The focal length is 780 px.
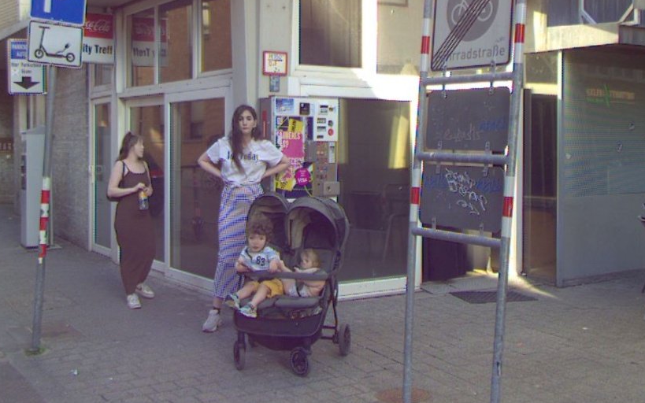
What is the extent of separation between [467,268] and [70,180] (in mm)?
5617

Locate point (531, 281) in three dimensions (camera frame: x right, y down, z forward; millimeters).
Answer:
(2169, 795, 8430)

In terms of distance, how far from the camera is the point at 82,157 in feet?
33.9

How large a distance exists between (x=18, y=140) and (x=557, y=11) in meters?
7.33

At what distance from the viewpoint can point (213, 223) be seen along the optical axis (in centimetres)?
627

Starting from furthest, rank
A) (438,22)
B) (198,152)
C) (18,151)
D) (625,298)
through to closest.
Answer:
(18,151) > (625,298) > (198,152) > (438,22)

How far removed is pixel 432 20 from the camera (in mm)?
4490

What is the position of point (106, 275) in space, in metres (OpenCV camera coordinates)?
(-2.37, 0.78, 8.38)

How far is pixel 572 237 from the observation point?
879cm

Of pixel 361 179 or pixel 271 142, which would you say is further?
pixel 271 142

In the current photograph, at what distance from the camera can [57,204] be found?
1158 cm

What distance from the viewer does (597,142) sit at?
8831 mm

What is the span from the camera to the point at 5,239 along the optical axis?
1099 cm

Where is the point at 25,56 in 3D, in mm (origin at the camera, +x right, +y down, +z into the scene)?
(-2217, -1038, 5561)

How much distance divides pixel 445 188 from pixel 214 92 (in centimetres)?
350

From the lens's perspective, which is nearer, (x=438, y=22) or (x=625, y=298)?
(x=438, y=22)

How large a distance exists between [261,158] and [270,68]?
881 mm

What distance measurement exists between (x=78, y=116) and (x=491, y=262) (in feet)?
18.9

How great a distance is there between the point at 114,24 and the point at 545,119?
5191 mm

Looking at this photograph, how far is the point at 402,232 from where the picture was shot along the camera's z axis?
4.61m

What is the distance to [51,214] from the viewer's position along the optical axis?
11719 mm

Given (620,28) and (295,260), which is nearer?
(295,260)

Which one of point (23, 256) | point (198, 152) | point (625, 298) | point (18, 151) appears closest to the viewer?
point (198, 152)
